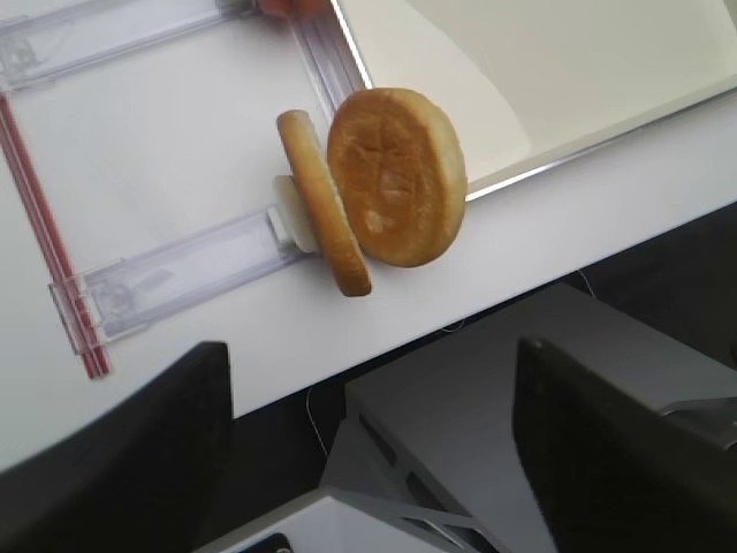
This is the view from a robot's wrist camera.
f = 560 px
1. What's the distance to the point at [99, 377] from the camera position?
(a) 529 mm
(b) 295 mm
b
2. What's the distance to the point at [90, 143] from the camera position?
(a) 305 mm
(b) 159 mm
a
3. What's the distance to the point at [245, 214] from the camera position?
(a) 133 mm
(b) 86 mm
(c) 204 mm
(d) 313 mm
d
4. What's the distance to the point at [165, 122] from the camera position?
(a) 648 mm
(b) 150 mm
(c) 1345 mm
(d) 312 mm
d
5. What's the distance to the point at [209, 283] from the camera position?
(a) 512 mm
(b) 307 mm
b
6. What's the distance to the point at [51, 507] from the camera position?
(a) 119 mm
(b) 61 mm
b
